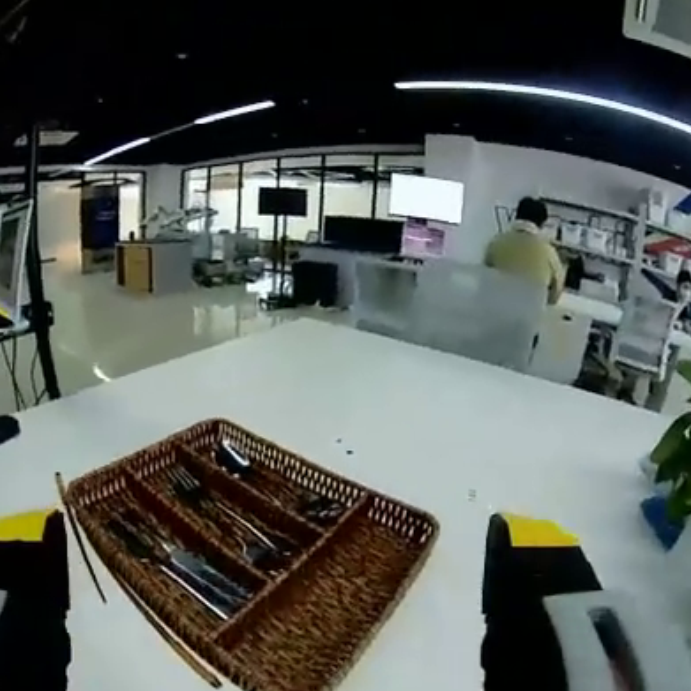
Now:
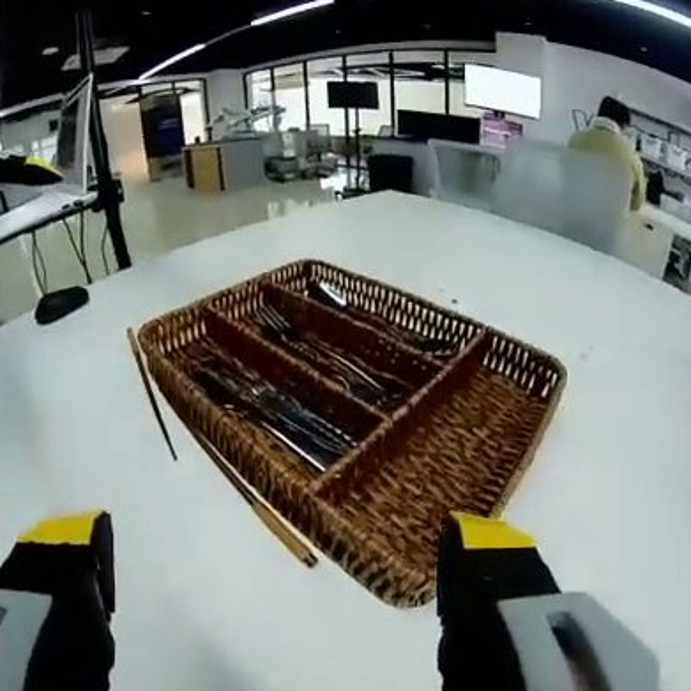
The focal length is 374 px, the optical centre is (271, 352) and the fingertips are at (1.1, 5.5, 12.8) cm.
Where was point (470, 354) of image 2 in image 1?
[350, 518]
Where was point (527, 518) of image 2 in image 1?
[396, 647]
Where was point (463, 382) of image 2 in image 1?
[346, 538]
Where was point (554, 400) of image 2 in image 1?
[428, 548]
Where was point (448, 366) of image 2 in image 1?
[327, 534]
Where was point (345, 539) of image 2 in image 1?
[238, 672]
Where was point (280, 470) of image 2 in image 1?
[186, 621]
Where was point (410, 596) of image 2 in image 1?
out of view
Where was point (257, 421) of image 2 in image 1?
[168, 574]
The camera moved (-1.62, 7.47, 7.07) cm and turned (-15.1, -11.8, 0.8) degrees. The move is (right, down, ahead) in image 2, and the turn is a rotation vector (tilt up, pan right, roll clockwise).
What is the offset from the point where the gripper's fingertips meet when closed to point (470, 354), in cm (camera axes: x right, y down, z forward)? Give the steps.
In image 1: (350, 518)
Lens distortion: too large to triangulate
Estimated depth: about 30.8 cm
Right of the camera: about 18.2 cm
Down from the camera: about 0.1 cm
From the fingertips = (right, down, depth) - fingertips = (18.2, 0.1, 30.8) - (1.1, 5.5, 12.8) = (17.1, -5.4, 18.0) cm
Between the fingers? no
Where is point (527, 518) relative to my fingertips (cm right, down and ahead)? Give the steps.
In image 1: (396, 647)
Lens distortion: too large to triangulate
Estimated depth: about 21.0 cm
Right of the camera: about 19.0 cm
Down from the camera: about 12.3 cm
From the fingertips = (right, down, depth) - fingertips = (19.0, 12.3, 21.0) - (1.1, 5.5, 12.8) = (17.9, 6.8, 8.2) cm
Between the fingers? no
